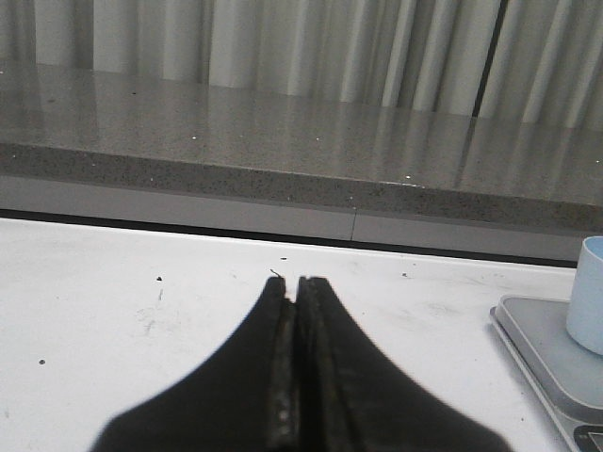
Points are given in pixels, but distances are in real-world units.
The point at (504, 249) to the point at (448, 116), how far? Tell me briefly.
Best guess: 0.590 metres.
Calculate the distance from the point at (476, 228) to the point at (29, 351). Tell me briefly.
I get 0.513 metres.
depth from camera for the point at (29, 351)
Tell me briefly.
Depth: 0.364 metres.
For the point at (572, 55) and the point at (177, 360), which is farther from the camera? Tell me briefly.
The point at (572, 55).
